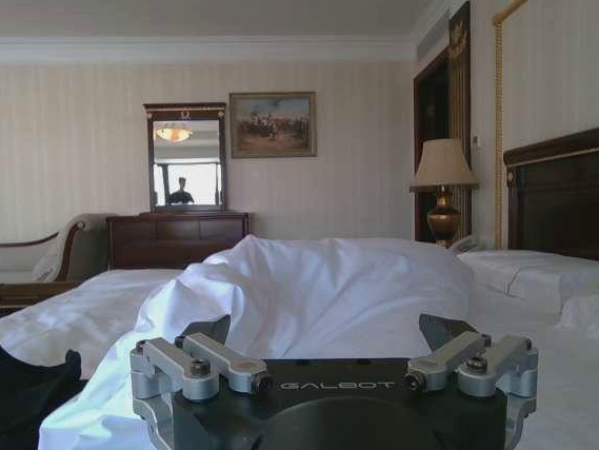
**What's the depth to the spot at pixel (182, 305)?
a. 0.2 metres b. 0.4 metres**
b. 0.4 metres

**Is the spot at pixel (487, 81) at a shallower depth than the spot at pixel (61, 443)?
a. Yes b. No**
b. No

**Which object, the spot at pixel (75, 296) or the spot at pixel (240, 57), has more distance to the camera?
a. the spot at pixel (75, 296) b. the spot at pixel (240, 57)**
b. the spot at pixel (240, 57)

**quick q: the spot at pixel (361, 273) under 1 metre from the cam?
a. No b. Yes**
b. Yes

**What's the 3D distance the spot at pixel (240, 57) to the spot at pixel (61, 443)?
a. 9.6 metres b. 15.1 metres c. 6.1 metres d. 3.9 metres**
d. 3.9 metres

